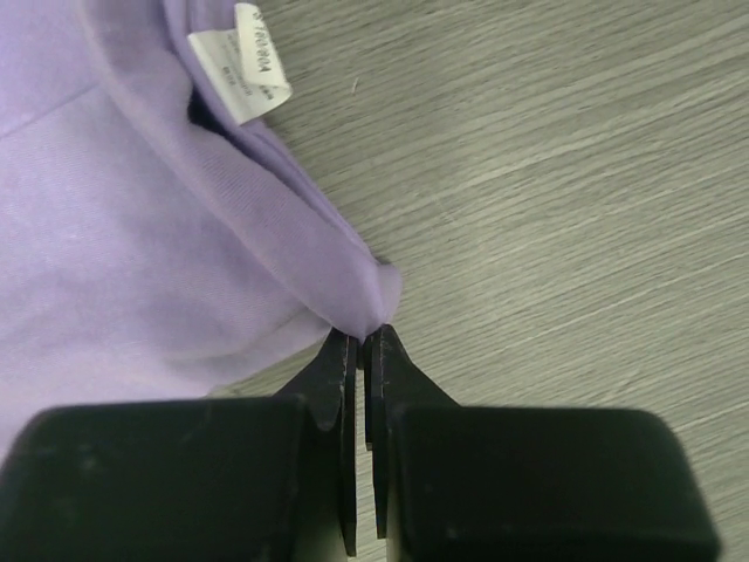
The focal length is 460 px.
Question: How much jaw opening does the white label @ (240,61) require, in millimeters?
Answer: 23

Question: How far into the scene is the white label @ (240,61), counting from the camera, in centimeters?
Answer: 14.2

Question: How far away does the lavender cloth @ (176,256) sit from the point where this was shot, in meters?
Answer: 0.155

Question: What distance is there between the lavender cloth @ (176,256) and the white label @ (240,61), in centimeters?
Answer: 6.7

